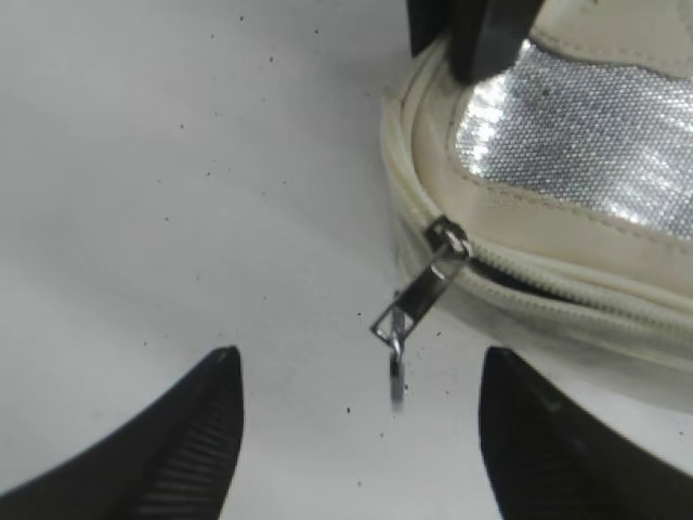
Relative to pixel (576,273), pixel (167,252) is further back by 15.8 cm.
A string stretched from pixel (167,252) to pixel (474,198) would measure 19.4 cm.
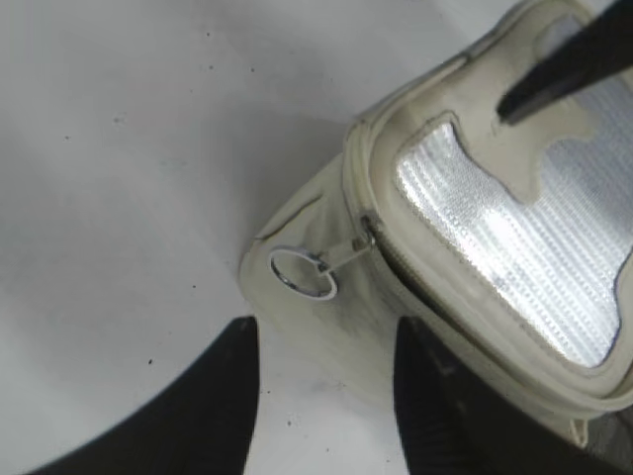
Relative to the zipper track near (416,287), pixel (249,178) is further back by 14.6 cm.
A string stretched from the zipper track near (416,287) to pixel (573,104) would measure 13.0 cm.
